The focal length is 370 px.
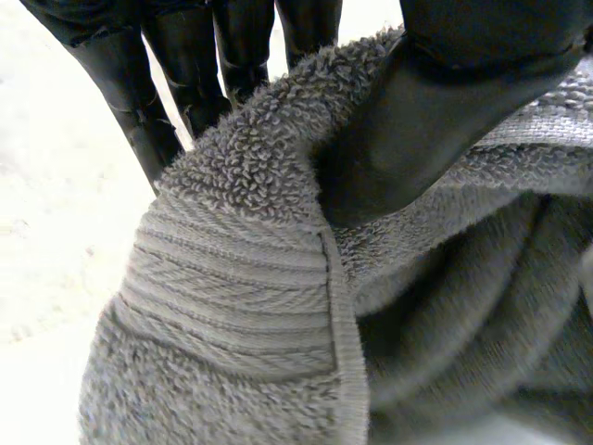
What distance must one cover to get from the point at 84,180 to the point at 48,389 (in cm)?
30.4

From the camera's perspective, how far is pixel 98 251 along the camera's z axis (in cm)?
57.3

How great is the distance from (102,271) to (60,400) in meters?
0.232

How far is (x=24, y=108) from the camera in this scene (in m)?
0.526

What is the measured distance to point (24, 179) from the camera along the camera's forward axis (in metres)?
0.529

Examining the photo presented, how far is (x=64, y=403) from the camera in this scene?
0.375 m

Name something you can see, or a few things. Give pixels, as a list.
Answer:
- towel (251, 307)

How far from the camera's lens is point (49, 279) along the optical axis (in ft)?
1.794

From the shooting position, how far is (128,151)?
1.916 ft

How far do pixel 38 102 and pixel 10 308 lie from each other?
0.306m

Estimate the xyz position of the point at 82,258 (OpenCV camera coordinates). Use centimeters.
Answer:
(-33.5, 5.1, 56.4)

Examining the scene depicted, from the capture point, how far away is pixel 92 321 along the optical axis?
0.557 metres

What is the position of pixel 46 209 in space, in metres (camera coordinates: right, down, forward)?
(-0.377, -0.023, 0.542)

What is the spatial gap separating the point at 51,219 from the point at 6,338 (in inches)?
7.23

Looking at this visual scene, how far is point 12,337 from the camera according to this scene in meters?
0.528
